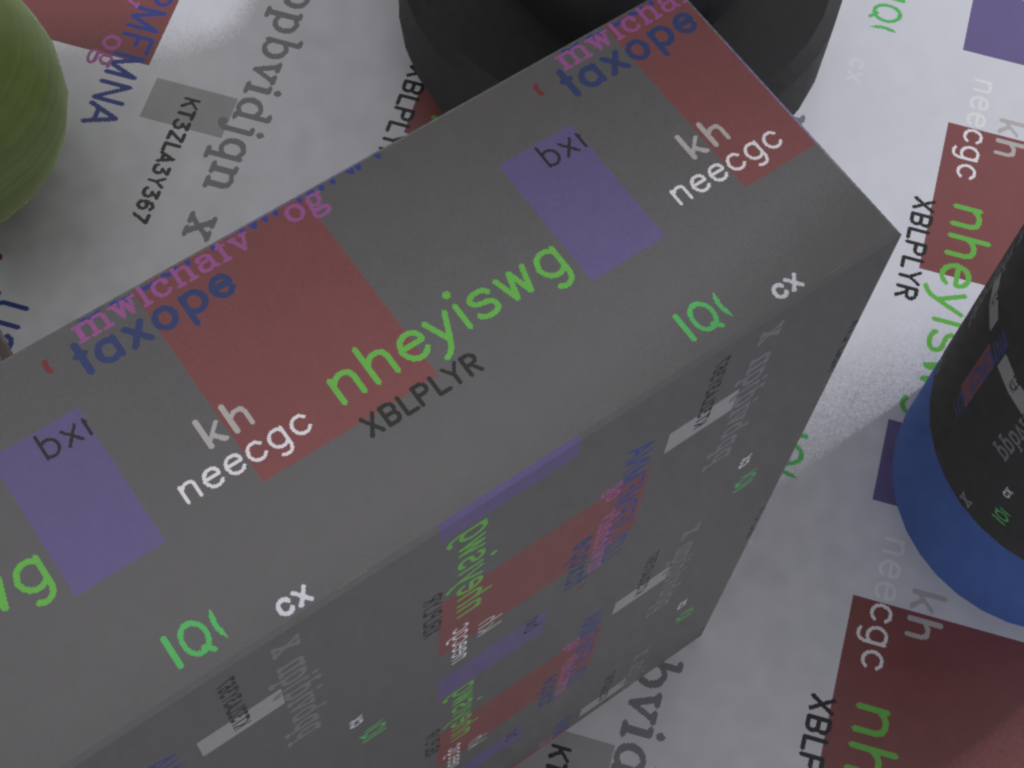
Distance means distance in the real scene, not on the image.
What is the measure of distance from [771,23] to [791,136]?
0.249m

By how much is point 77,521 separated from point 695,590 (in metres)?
0.196

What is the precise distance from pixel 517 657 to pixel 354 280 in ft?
0.365

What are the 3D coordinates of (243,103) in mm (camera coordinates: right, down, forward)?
(-85, -89, 526)

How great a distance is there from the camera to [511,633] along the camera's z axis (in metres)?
0.315

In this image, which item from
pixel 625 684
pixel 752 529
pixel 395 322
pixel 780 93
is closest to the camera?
pixel 395 322

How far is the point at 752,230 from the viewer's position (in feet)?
0.854

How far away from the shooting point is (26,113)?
45.9cm

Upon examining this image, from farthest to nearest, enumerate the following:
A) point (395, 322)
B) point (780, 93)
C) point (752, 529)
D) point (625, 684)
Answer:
point (780, 93)
point (625, 684)
point (752, 529)
point (395, 322)

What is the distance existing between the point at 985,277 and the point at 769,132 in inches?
10.39

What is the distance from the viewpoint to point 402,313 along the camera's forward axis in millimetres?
251

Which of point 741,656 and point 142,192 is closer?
point 741,656

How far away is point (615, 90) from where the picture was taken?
271mm

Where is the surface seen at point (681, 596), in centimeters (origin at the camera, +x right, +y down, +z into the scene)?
(4.0, 5.0, 39.3)

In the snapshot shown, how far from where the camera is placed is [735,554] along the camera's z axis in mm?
392

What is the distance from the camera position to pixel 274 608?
0.757 ft

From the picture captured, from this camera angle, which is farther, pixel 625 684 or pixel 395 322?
pixel 625 684

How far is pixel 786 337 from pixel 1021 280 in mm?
129

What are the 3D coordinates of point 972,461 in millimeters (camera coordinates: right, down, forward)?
(116, 20, 420)

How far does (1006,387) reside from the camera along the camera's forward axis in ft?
1.280

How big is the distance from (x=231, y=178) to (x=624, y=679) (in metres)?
0.198

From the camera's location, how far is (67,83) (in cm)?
52.7
